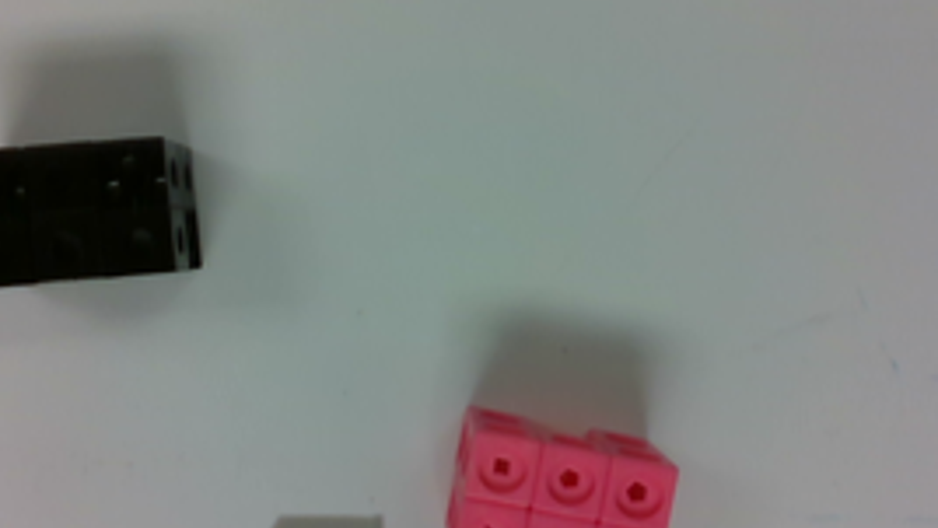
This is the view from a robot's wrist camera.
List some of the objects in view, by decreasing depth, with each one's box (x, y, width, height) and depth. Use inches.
1. pink plastic block: [532, 434, 77, 87], 12.1 in
2. pink plastic block: [455, 409, 87, 98], 12.0 in
3. black plastic block: [102, 210, 98, 66], 11.9 in
4. black plastic block: [98, 140, 98, 70], 11.8 in
5. black plastic block: [32, 210, 70, 70], 11.8 in
6. black plastic block: [21, 143, 77, 70], 11.8 in

